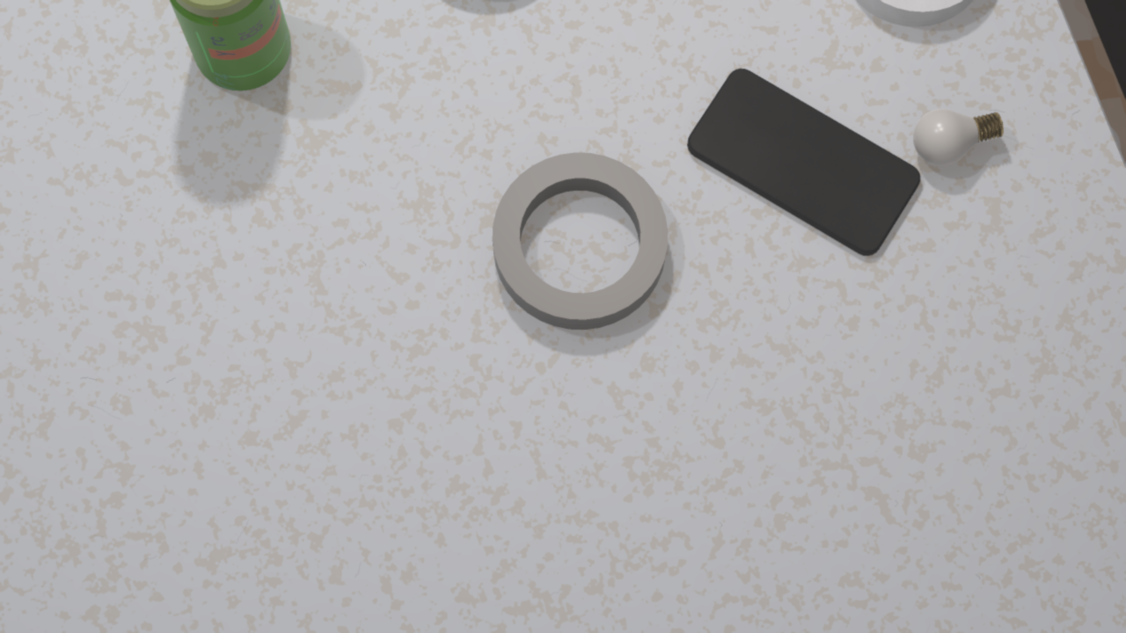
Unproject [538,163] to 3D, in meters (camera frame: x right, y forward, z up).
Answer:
(-0.015, 1.315, 0.097)

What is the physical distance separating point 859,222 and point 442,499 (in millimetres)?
317

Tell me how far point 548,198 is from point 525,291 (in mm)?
74

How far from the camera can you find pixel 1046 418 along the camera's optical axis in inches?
51.01

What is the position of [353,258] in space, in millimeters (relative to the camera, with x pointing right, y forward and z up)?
(-134, 1322, 37)

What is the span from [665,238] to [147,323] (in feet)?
1.085

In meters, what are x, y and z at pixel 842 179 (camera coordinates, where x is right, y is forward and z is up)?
(0.179, 1.330, 0.088)

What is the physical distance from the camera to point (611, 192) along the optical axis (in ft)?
4.331

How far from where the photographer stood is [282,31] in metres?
1.318

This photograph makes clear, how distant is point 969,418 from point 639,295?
220 millimetres

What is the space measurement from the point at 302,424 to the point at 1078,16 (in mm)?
1088

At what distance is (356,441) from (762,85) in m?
0.348

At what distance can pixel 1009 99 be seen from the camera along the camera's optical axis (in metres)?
1.354

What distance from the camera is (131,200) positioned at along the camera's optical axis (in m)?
1.332

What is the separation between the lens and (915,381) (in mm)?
1302

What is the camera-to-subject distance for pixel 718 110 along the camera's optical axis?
1.342m

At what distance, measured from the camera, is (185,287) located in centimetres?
131.6

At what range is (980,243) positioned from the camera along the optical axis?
1.327m
